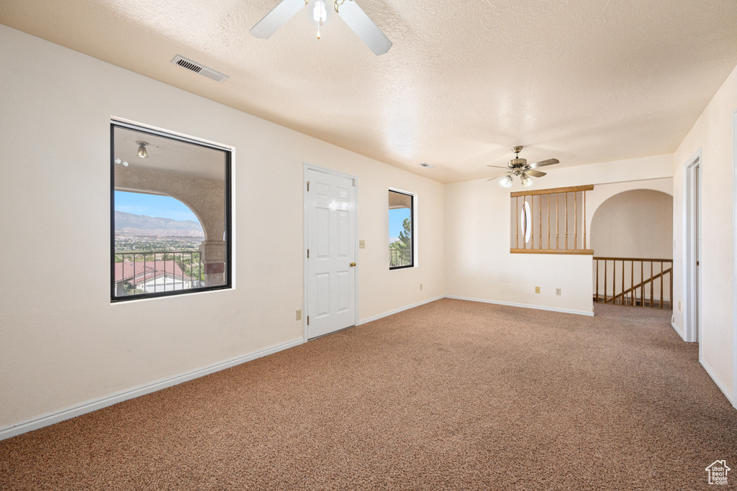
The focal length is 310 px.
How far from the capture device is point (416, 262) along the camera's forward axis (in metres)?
5.78

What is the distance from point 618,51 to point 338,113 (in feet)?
7.41

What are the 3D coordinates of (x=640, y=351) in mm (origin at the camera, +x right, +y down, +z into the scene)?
(3006, 1175, 3383)

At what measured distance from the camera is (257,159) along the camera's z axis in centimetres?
323

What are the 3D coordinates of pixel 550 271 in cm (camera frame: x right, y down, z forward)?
(322, 46, 543)

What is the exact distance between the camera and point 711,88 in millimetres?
2557

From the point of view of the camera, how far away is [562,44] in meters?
2.04

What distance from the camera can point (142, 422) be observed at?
205cm

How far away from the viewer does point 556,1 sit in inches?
66.5

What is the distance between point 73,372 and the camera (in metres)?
2.12

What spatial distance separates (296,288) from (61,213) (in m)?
2.10

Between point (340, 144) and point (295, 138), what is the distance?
70 cm

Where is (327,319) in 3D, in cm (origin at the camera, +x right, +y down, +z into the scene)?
(-53, 97, 401)

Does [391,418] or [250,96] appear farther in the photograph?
[250,96]

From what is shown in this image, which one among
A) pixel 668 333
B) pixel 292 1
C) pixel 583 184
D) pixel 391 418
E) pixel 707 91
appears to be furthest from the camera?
pixel 583 184

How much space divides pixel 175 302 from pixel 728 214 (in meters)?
4.44

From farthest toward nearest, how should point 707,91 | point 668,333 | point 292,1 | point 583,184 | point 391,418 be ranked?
1. point 583,184
2. point 668,333
3. point 707,91
4. point 391,418
5. point 292,1

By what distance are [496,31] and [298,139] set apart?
2.38 metres

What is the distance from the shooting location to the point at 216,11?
176cm

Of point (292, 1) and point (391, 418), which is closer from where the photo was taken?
point (292, 1)

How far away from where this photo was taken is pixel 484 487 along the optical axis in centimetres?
150

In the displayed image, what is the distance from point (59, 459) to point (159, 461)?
0.57 metres

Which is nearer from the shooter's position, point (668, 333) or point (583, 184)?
point (668, 333)
